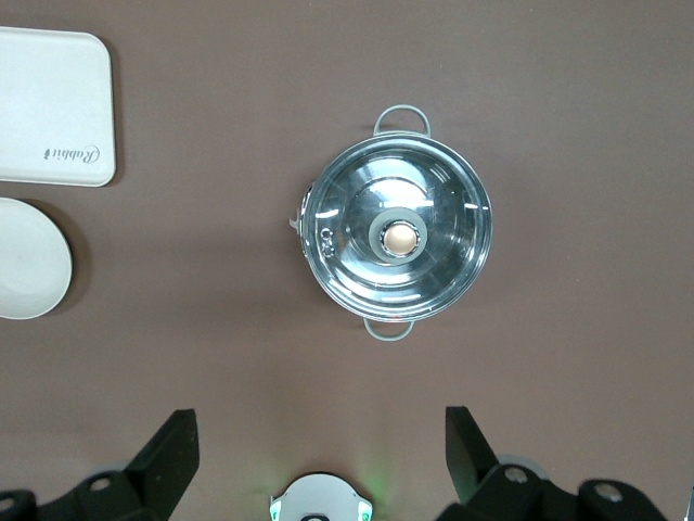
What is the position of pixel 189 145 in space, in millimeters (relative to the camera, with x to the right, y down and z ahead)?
(-247, -179, 644)

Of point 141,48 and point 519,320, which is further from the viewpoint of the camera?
point 519,320

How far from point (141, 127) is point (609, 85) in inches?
27.78

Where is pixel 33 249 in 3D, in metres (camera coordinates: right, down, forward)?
(-0.515, -0.021, 0.675)

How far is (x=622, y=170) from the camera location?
639mm

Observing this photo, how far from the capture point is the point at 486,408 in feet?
2.397

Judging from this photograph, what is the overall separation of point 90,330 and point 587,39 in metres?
0.907

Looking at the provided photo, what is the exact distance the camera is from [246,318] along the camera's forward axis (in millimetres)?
703

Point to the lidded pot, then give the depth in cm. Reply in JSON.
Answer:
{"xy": [397, 240], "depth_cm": 49.0}

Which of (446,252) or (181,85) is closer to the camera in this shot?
(446,252)

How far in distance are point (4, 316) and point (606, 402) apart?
3.384 feet

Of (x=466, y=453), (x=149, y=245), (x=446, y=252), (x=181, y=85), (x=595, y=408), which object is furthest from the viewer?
(x=595, y=408)

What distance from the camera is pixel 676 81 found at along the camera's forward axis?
0.610 metres

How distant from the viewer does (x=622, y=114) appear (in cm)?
62.1

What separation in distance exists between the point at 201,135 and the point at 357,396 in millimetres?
500

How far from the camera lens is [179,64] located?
2.028 feet

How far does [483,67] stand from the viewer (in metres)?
0.612

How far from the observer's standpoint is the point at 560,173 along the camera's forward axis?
64.2cm
